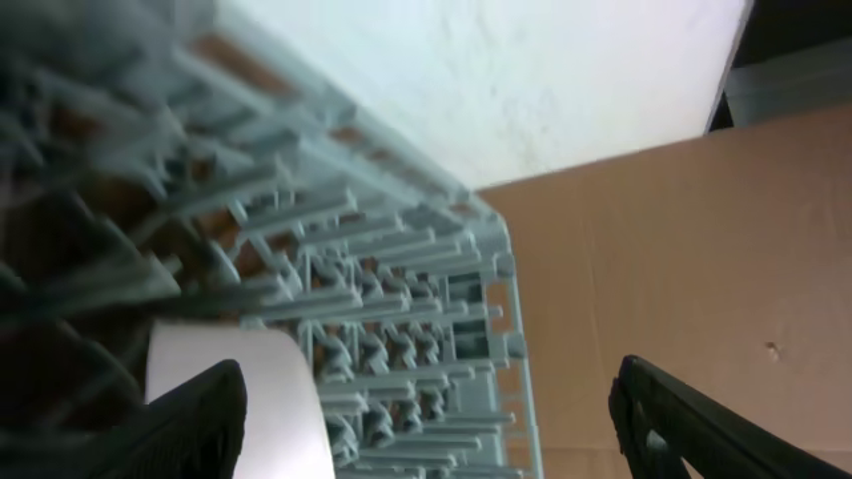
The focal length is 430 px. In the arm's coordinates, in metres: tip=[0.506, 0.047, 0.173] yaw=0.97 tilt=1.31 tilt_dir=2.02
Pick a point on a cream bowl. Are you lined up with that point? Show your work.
Cream bowl: pixel (282, 413)
Going straight down, the gripper lands at: (32, 438)
Offset right in the image: about 0.025 m
Offset up in the image: about 0.005 m
Image right, in the arm's axes = (cos(yaw), sin(yaw)) = (cos(0.97), sin(0.97)) = (0.565, 0.825)
Image up, in the arm's axes = (-sin(yaw), cos(yaw)) = (-0.825, 0.565)
Move = offset right * image right + offset up * image up = 0.025 * (0.565, 0.825) + 0.005 * (-0.825, 0.565) = (0.010, 0.023) m
New position = tip + move = (0.506, 0.047) + (0.010, 0.023) = (0.516, 0.070) m
Distance to move = sqrt(0.010^2 + 0.023^2) = 0.025 m
Lined up (within 0.02 m)? 0.025 >= 0.02, so no
